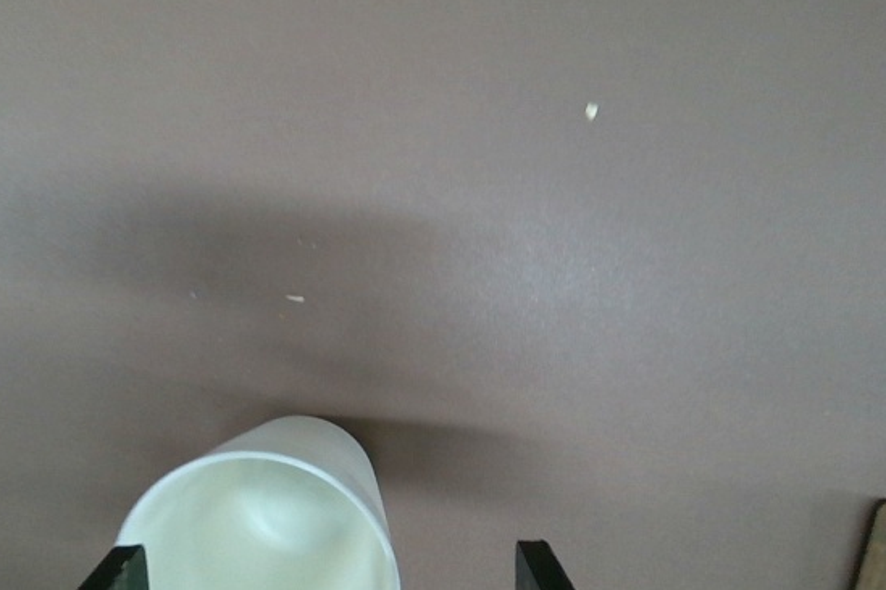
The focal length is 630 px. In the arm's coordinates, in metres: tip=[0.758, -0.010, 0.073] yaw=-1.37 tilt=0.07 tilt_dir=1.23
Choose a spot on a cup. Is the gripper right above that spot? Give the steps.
Cup: at (263, 535)
Spot straight below the gripper: (355, 466)
Gap right in the image ~ -0.035 m
Gap up in the image ~ -0.025 m
Image right, in the arm's axes = (cos(yaw), sin(yaw)) = (cos(-1.37), sin(-1.37)) = (0.199, -0.980)
Image up, in the arm's axes = (-sin(yaw), cos(yaw)) = (0.980, 0.199)
Move = gap right * image right + gap up * image up = -0.035 * (0.199, -0.980) + (-0.025) * (0.980, 0.199) = (-0.031, 0.029) m
Goal = tip + move = (0.758, -0.010) + (-0.031, 0.029) = (0.727, 0.019) m
Distance to move = sqrt((-0.031)**2 + 0.029**2) = 0.042 m
Lined up (within 0.02 m)? 0.042 >= 0.02, so no
